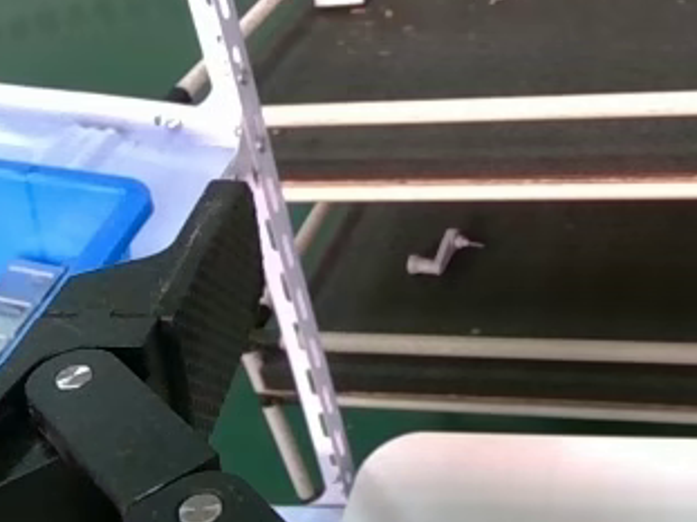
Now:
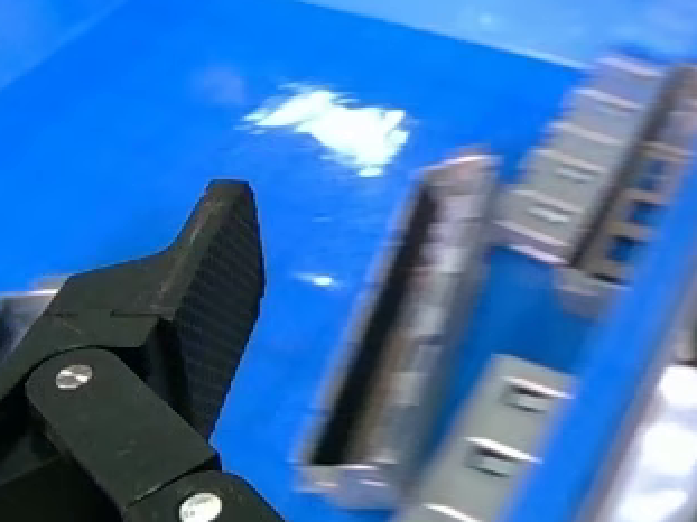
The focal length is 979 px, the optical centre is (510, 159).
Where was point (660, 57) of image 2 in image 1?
[57, 260]
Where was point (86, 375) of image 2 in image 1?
on the gripper
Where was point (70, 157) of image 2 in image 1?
out of view
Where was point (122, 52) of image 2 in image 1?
out of view
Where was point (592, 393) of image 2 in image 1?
out of view
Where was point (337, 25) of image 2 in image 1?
out of view
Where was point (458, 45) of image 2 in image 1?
out of view
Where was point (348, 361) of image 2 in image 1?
out of view
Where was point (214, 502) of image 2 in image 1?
on the gripper
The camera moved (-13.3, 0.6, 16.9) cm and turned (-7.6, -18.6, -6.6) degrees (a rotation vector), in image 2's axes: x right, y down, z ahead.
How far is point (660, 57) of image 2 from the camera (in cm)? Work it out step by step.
In image 1: (57, 260)
Lens distortion: small
With the camera's turn undone = (57, 260) rotated by (7.6, 18.6, 6.6) degrees = (403, 95)
Parallax in x = 403 - 660 = -257 px
Pixels from centre = 403 - 510 = -107 px
Depth = (focal length * move right - pixels from centre * move ahead) / parallax = (979 * (-13.3) - (-107) * 16.9) / (-257) = (-13020.7 - (-1808.3)) / (-257) = -11212.4 / (-257) = 43.6 cm
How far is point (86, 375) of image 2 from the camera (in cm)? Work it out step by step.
In image 1: it moves with the camera, so can't triangulate
Depth by eye ≈ 10.5 cm
